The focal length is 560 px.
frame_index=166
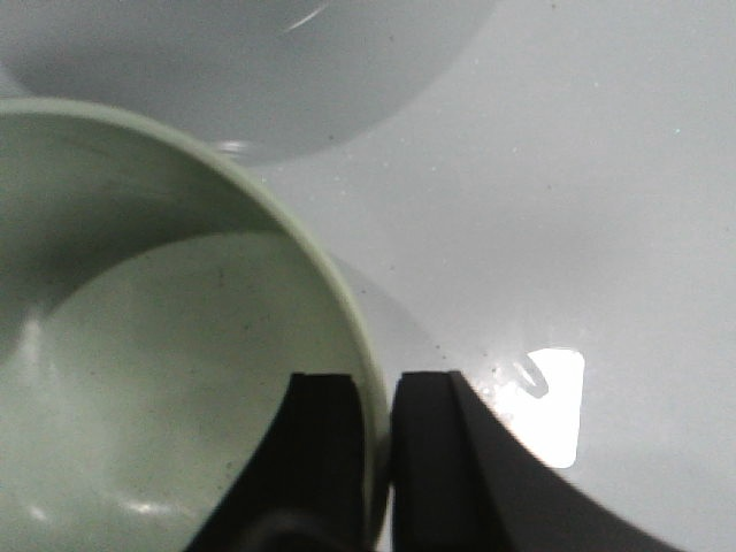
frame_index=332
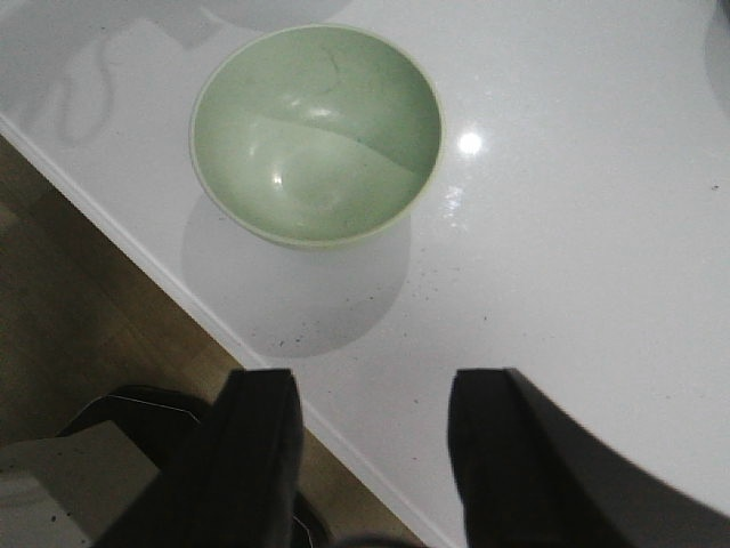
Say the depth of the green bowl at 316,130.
approx. 13.7in
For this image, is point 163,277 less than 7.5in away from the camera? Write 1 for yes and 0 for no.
0
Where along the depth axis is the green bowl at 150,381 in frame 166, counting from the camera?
approx. 6.0in
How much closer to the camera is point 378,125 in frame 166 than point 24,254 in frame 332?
35.9in
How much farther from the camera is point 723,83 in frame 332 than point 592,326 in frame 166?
8.6in
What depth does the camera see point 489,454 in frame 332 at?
approx. 3.4in
